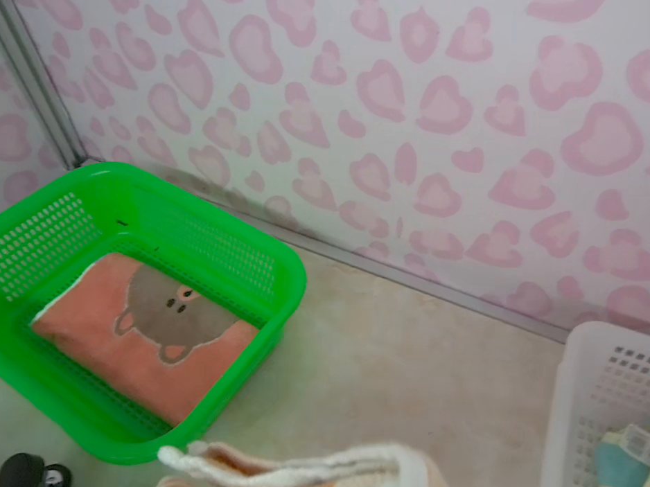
The horizontal direction the green basket at pixel (109, 210) must move in the image to reach the small tag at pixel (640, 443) is right.
In image terms, the vertical direction the small tag must move to reach the green basket at pixel (109, 210) is up.
